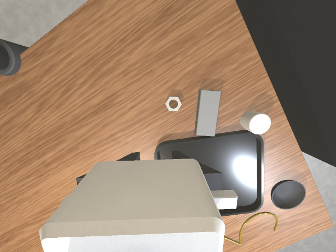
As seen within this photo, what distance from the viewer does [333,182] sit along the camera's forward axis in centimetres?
127.8

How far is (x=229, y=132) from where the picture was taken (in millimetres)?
438

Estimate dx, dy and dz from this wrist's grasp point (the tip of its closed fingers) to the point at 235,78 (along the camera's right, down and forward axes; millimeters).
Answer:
(195, -156, 271)

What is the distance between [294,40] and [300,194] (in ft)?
1.74

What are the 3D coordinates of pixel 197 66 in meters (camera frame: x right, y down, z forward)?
(0.078, -0.158, 0.396)

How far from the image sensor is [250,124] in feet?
1.24

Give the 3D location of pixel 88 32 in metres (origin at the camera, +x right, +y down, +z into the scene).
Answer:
(-0.202, -0.239, 0.378)

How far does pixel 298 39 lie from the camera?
1.709 feet

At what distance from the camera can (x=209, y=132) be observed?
40.7 cm

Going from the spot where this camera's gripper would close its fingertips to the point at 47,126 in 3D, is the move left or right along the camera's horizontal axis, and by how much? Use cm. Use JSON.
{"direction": "left", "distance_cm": 34.7}

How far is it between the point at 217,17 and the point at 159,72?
0.642ft

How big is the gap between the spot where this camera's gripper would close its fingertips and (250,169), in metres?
0.44

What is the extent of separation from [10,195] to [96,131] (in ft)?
1.26

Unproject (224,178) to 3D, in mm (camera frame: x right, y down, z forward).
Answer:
(179, 166, 472)

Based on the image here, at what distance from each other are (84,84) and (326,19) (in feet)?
2.30

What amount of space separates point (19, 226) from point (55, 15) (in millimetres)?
1209

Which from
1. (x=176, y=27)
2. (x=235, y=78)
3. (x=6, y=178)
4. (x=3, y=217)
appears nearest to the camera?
(x=176, y=27)

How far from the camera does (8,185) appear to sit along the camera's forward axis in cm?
48.7

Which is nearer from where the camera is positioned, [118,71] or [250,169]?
[118,71]

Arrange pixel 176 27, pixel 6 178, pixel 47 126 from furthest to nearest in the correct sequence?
pixel 6 178 > pixel 47 126 > pixel 176 27

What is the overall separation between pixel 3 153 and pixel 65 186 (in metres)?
0.21

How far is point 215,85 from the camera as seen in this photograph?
408 millimetres

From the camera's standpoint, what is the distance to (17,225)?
20.69 inches

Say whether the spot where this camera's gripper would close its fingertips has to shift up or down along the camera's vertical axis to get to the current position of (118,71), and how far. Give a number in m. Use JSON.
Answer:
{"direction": "up", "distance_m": 0.176}

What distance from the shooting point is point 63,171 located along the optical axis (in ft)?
1.55

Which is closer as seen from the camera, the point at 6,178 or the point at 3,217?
the point at 6,178
